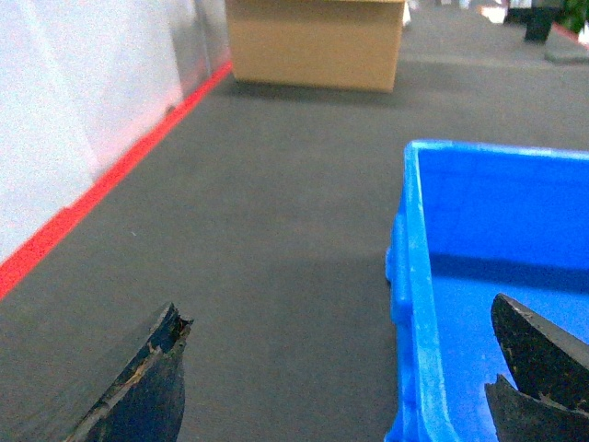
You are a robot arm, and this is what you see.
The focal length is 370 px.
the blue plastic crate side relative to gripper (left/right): right
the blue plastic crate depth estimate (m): 0.443
